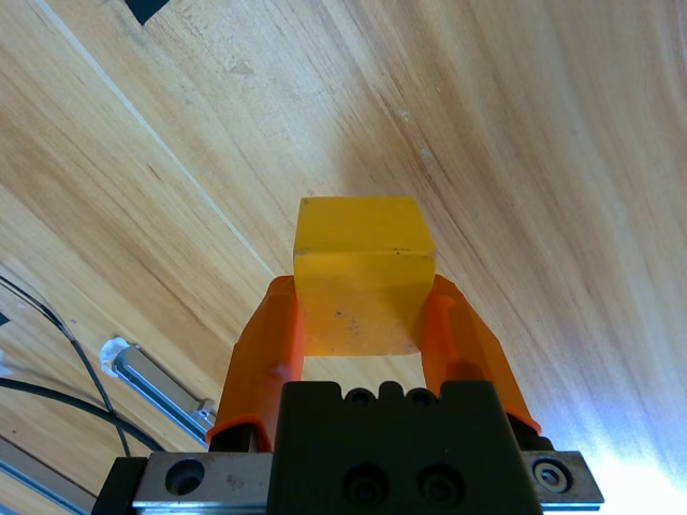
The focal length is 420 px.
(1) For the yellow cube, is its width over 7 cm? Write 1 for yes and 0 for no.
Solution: 0
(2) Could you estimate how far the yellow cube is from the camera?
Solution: 11.9 cm
